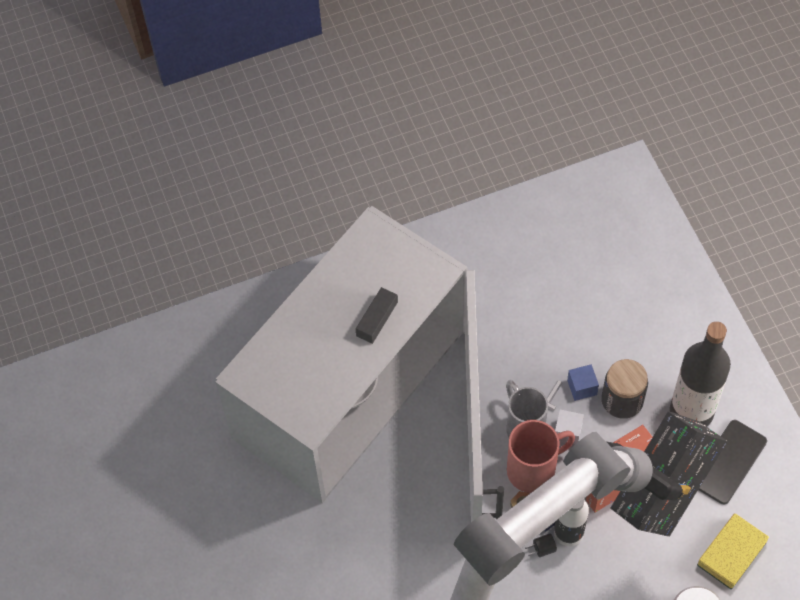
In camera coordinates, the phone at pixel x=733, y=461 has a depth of 9 ft.
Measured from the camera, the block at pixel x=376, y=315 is 9 ft away.
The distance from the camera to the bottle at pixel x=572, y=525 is 9 ft.
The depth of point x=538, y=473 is 9 ft.
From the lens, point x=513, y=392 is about 9 ft away.
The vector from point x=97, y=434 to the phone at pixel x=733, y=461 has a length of 4 ft.
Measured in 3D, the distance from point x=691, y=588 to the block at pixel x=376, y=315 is 2 ft.
